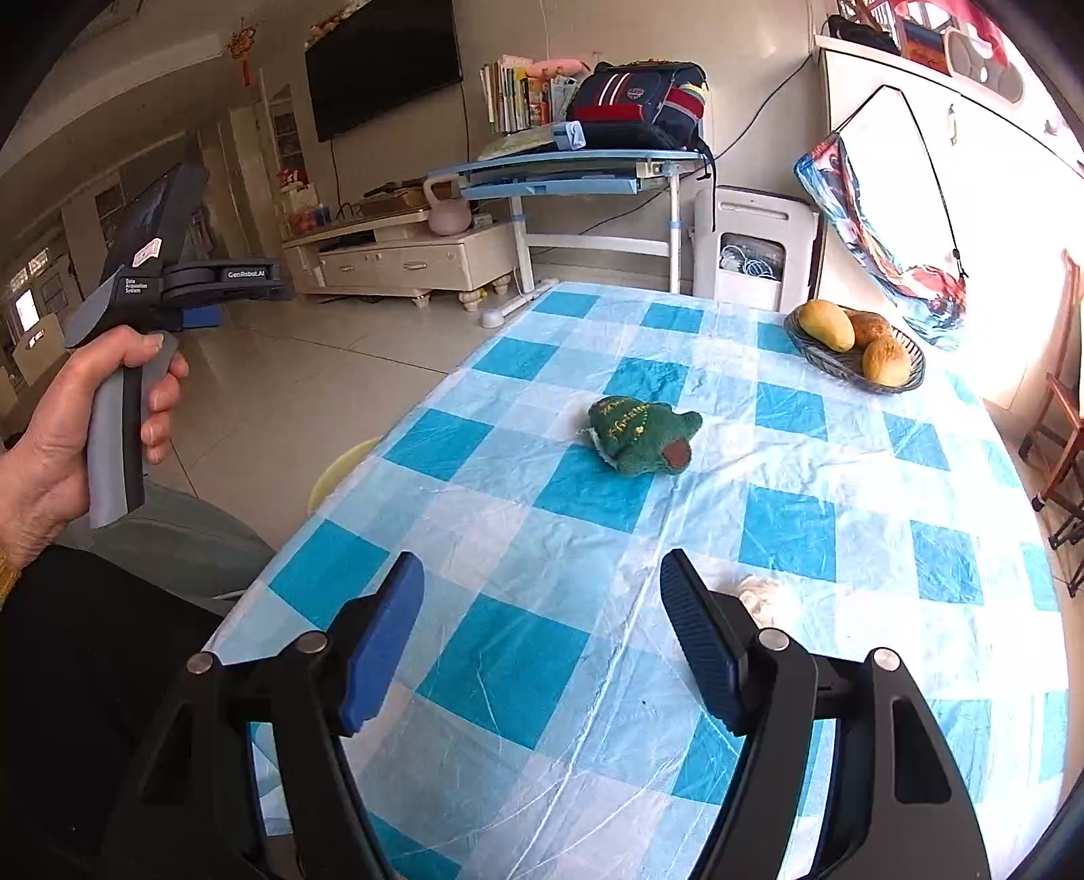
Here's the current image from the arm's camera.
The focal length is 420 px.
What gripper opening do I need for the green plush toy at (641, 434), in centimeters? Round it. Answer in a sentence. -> To grasp the green plush toy at (641, 434), the gripper must open about 6 centimeters.
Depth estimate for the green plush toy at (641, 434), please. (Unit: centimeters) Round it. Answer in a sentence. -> From the viewpoint of this photo, the green plush toy at (641, 434) is 22 centimeters away.
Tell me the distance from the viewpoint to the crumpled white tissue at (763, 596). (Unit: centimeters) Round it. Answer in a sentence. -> The range from the camera to the crumpled white tissue at (763, 596) is 15 centimeters.
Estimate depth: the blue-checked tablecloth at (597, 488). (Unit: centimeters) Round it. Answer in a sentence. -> In camera coordinates, the blue-checked tablecloth at (597, 488) has a depth of 22 centimeters.
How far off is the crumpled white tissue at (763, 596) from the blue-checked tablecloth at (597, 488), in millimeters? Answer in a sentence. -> As the crow flies, the blue-checked tablecloth at (597, 488) to the crumpled white tissue at (763, 596) is 107 millimeters.
